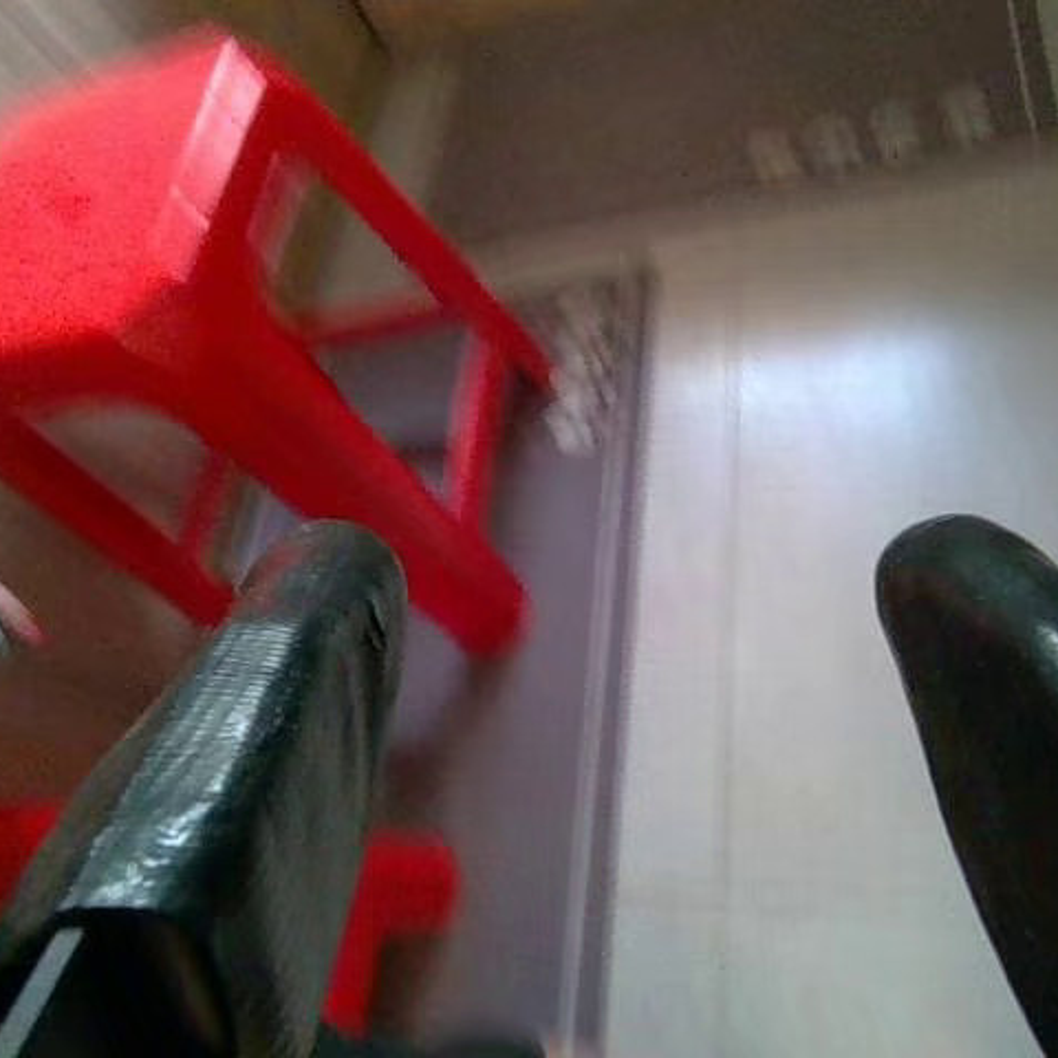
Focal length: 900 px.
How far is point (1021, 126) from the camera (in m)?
0.930
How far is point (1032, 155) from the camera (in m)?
0.910
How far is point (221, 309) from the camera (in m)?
0.552
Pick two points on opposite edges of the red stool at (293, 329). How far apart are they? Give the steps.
Physical size ~ 39.9 cm
Opposite edges: (122, 564), (395, 190)
Size in the image = sqrt((395 - 122)**2 + (564 - 190)**2) = 463 px
